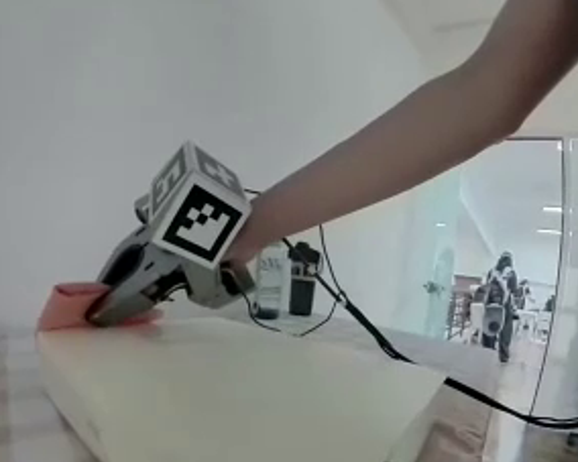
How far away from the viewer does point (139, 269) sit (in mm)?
278

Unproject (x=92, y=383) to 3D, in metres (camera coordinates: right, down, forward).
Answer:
(-0.103, 0.074, 0.129)

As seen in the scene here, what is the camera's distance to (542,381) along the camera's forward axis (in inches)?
85.90

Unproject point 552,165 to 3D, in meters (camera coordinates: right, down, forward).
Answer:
(2.507, -0.777, 2.530)

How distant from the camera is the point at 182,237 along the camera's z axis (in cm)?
25.0

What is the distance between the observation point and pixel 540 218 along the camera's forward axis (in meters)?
2.656

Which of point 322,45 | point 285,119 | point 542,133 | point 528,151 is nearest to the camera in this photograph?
point 285,119

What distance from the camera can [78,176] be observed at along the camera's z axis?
52.8 cm

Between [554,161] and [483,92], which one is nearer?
[483,92]

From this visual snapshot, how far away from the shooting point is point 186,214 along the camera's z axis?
9.70 inches

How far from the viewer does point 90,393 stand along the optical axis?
0.123m

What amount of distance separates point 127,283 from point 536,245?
354.1 centimetres

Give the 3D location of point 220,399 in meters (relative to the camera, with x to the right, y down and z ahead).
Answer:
(-0.031, 0.073, 0.119)

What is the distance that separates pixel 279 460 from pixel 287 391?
0.044m

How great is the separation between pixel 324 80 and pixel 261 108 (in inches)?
14.82

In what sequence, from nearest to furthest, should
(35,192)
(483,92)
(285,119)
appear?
(483,92), (35,192), (285,119)

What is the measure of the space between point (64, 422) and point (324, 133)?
3.675 ft

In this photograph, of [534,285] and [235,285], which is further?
[534,285]

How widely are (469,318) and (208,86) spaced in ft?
10.544

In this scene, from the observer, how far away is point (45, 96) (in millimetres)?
480

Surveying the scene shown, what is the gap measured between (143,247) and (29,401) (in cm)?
19.2

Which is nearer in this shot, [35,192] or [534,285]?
[35,192]

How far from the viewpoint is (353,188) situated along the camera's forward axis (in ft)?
0.931
